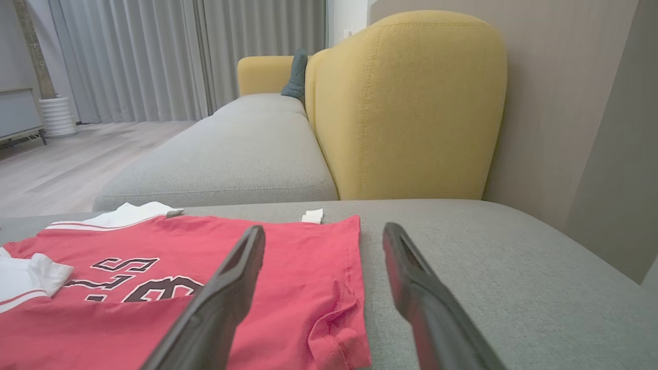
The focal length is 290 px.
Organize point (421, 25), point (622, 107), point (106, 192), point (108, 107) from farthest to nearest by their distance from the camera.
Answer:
point (108, 107) → point (106, 192) → point (421, 25) → point (622, 107)

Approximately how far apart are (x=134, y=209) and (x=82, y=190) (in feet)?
4.78

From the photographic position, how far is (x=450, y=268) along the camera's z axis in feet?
1.02

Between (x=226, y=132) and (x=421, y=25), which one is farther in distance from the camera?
(x=226, y=132)

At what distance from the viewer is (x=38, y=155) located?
7.054 feet

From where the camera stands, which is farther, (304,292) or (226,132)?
(226,132)

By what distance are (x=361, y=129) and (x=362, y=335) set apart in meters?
0.44

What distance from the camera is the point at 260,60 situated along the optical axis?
273.4cm

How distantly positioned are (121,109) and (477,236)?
13.869 ft

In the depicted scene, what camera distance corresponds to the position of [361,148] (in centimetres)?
60.2

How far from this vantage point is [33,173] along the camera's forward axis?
5.749ft

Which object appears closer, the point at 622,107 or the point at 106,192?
the point at 622,107

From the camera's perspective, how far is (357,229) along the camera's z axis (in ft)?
1.13

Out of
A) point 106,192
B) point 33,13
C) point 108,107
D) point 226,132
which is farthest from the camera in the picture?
point 108,107

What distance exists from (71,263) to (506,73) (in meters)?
0.73

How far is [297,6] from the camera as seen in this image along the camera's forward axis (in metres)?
3.39

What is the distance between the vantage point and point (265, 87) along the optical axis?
275.4 centimetres

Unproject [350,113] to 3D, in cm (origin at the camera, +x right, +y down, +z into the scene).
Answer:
(4.3, -14.5, 61.4)

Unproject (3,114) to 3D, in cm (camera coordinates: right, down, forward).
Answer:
(-249.0, -55.2, 209.6)

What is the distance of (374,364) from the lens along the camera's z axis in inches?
8.05

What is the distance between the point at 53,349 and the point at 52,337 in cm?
1.3

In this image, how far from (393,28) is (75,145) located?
3.05 m

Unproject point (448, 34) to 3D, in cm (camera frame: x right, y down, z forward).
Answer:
(21.0, -26.6, 54.1)
